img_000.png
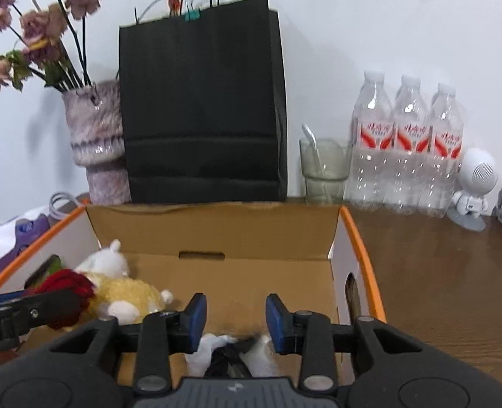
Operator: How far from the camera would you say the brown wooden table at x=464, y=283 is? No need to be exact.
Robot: Maybe 27 cm.
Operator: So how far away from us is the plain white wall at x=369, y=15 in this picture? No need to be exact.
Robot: 36 cm or so.
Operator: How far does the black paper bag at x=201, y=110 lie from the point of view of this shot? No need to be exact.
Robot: Somewhere near 39 cm.
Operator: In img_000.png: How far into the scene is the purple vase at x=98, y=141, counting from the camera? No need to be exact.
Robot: That's 44 cm.
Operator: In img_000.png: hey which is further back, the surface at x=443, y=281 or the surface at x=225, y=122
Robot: I'd go with the surface at x=225, y=122.
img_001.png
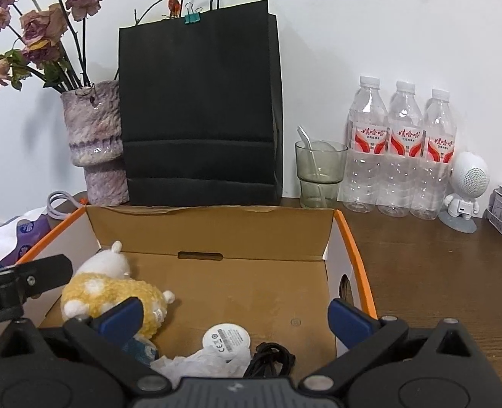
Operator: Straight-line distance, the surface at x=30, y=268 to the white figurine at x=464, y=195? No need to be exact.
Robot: Around 57 cm, point to point.
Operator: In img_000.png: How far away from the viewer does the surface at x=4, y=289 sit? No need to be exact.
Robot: Approximately 19 cm.
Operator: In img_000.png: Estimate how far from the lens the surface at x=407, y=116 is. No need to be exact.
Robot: 38 cm or so.
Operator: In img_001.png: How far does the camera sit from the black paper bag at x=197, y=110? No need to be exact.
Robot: Maybe 40 cm.
